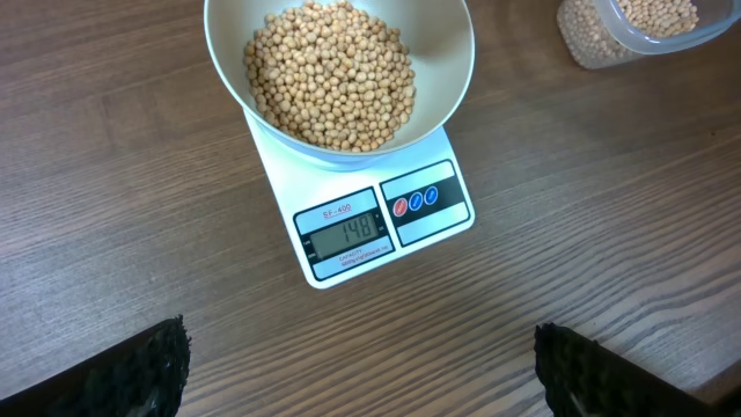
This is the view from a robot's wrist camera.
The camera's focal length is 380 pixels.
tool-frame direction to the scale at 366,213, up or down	down
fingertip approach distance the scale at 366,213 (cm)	19.7
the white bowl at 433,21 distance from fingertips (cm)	25.4
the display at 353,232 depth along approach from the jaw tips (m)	0.190
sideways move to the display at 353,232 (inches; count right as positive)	-0.6
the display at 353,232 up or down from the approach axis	down
